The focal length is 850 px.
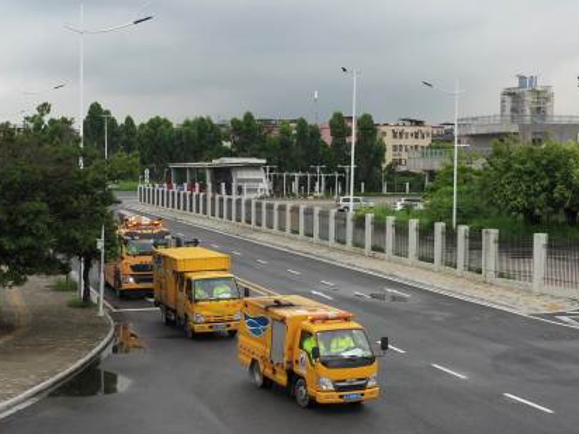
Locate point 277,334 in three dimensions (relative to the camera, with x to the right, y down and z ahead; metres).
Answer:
(-0.27, 2.61, 18.82)

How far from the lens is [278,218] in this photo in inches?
2447

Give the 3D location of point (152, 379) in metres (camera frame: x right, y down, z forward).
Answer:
(-3.33, 3.96, 20.52)

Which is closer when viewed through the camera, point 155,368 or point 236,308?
point 155,368

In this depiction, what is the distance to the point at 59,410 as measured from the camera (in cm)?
1736

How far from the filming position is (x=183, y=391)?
19.3 meters

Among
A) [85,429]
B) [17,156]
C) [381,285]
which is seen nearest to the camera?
[85,429]

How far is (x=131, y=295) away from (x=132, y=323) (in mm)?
6202

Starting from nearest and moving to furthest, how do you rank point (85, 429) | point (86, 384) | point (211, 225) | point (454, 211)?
point (85, 429)
point (86, 384)
point (454, 211)
point (211, 225)

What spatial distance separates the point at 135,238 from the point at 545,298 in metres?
17.1

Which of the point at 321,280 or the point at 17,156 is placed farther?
the point at 321,280

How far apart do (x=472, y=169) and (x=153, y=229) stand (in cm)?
2924

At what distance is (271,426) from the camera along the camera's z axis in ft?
53.6

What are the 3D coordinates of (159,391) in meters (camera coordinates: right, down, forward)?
(-2.97, 3.98, 19.30)

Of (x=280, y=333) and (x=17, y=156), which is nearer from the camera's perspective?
(x=280, y=333)

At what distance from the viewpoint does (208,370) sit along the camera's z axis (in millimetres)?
21689

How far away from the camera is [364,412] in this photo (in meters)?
17.6

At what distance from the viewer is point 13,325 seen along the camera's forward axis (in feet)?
88.9

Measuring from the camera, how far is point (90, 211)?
26169 millimetres

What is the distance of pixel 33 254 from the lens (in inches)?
965

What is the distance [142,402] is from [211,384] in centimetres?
225

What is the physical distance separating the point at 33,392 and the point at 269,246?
37685mm

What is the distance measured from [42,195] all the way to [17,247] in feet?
6.74
